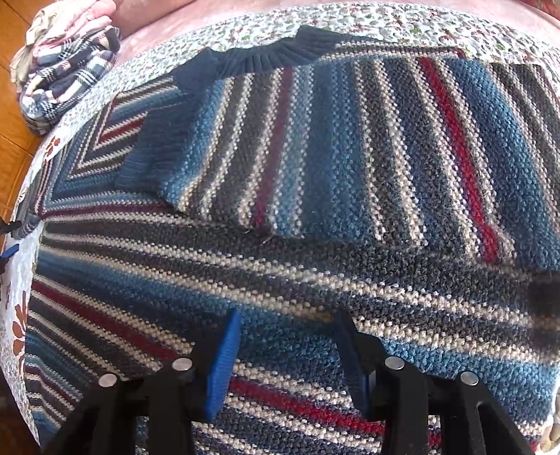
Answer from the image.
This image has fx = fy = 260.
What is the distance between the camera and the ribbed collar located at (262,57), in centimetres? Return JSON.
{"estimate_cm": 20.6}

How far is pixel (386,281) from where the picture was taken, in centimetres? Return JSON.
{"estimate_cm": 11.5}

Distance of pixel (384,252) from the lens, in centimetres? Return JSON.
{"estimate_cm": 12.1}

